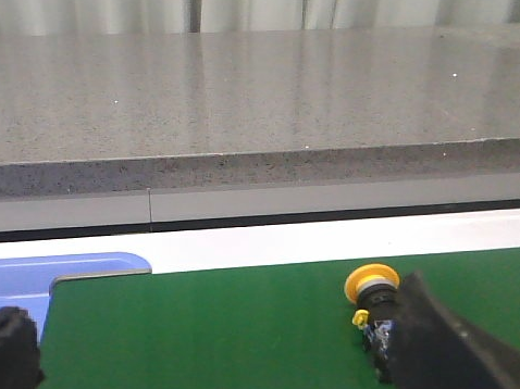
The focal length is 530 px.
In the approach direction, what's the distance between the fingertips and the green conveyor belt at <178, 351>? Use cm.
20.7 centimeters

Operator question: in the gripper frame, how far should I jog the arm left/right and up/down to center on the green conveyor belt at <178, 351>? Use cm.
left: 2.1 centimeters, down: 13.9 centimeters

